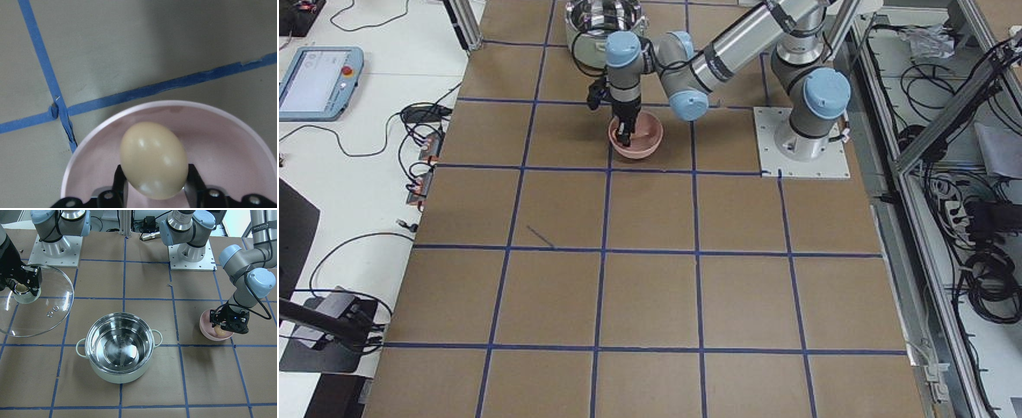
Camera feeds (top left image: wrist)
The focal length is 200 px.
Input: what is distance of the egg @ 153,160 to the camera
Report lengths in metres. Answer in JSON.
Output: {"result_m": 0.133}
Input: Distance between the surface at 93,92 and the egg @ 153,160 please
Report lengths in metres. Answer in JSON.
Output: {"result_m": 0.094}
Input: please estimate depth for the surface at 93,92
Report lengths in metres. Answer in JSON.
Output: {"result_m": 0.193}
Input: Give the depth of the surface at 78,45 relative to the camera. Report lengths in metres. Answer in JSON.
Output: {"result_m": 0.185}
Input: What depth would a depth sensor at the camera report for the surface at 64,71? Report lengths in metres. Answer in JSON.
Output: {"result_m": 0.190}
Input: Depth estimate for the surface at 118,30, please. Report lengths in metres. Answer in JSON.
Output: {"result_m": 0.182}
